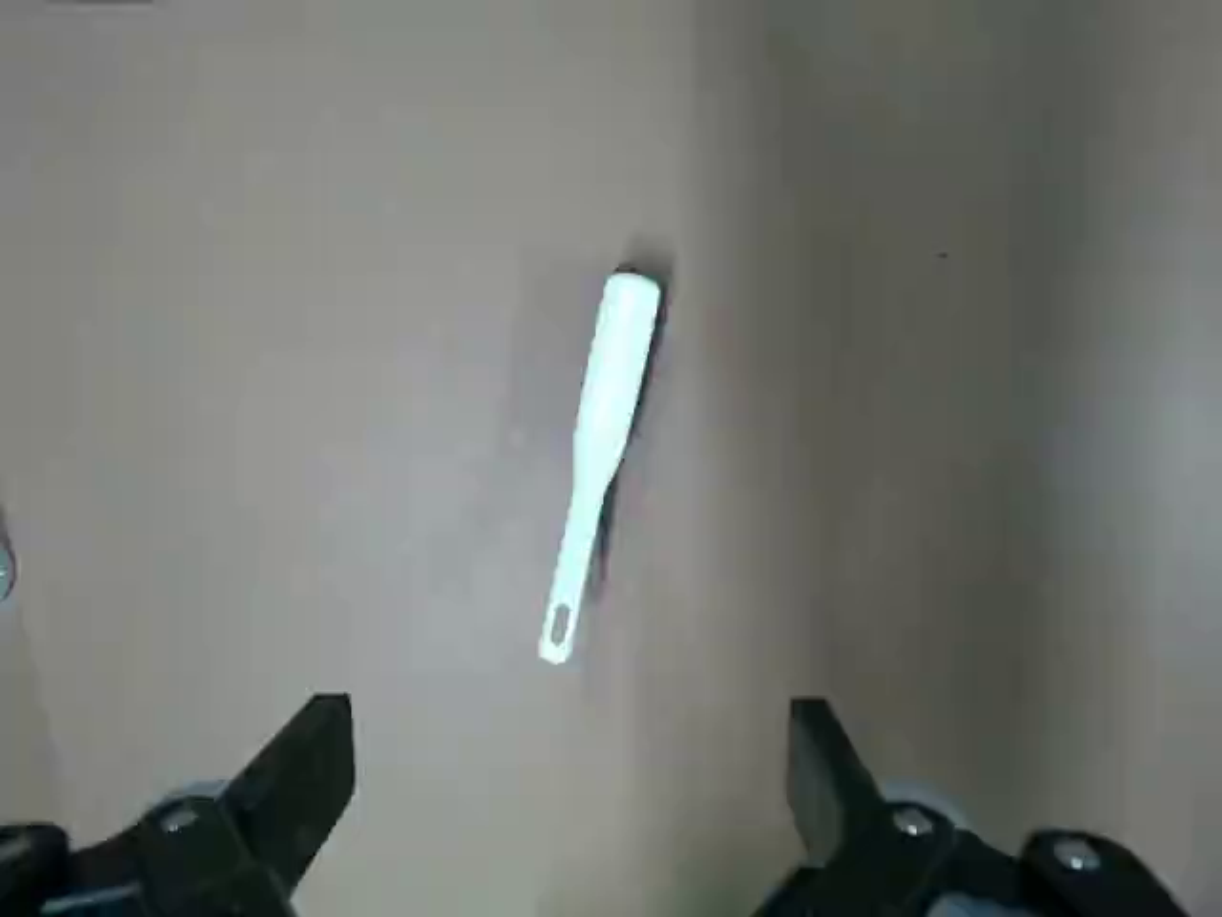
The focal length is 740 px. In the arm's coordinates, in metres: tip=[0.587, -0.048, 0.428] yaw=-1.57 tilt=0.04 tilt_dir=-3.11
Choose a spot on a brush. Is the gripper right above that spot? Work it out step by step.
Brush: at (598, 447)
Spot straight below the gripper: (611, 448)
Offset right in the image ≈ -0.009 m
Offset up in the image ≈ 0.000 m
Image right, in the arm's axes = (cos(yaw), sin(yaw)) = (cos(-1.57), sin(-1.57)) = (0.001, -1.000)
Image up, in the arm's axes = (-sin(yaw), cos(yaw)) = (1.000, 0.001)
Move = offset right · image right + offset up · image up = -0.009 · (0.001, -1.000) + 0.000 · (1.000, 0.001) = (0.000, 0.009) m
Goal = tip + move = (0.587, -0.048) + (0.000, 0.009) = (0.587, -0.039) m
Length of the move = √(0.000² + 0.009²) = 0.009 m
Lined up (within 0.02 m)? 0.009 < 0.02, so yes
